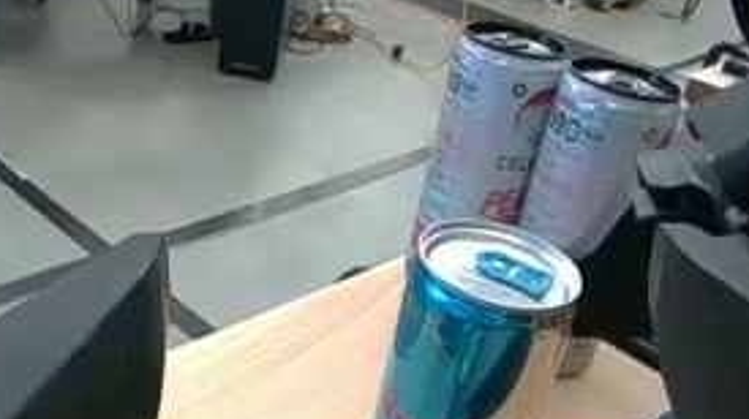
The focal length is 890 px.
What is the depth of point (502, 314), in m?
0.257
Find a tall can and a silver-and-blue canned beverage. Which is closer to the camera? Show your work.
Tall can: pixel (502, 88), depth: about 43.1 cm
Silver-and-blue canned beverage: pixel (494, 284), depth: about 26.5 cm
Depths: 26.5 < 43.1
Closer: silver-and-blue canned beverage
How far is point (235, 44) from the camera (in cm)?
366.1
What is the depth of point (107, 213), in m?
2.464
